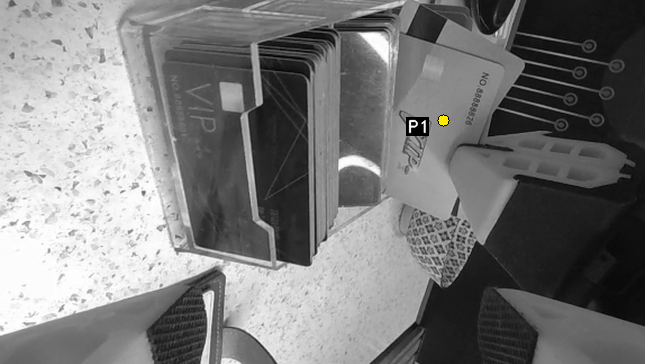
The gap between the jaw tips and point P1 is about 12.3 centimetres.
